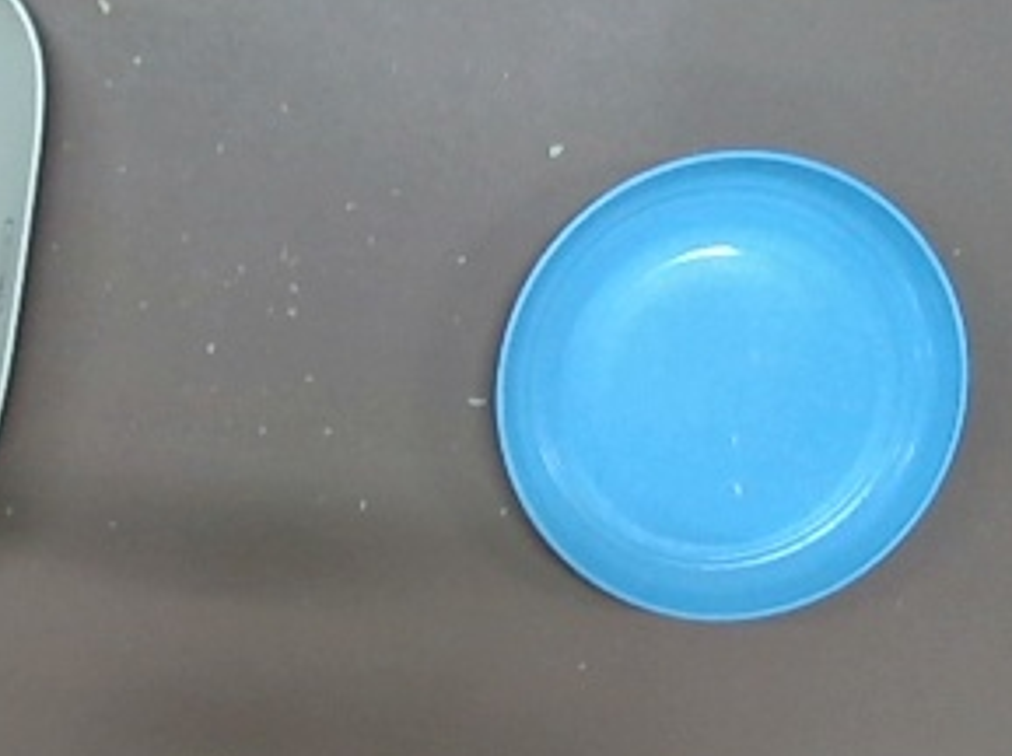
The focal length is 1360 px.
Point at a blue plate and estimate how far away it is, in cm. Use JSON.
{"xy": [733, 390], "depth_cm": 58.7}
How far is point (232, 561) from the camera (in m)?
0.61
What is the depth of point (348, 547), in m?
0.61
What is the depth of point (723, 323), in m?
0.58
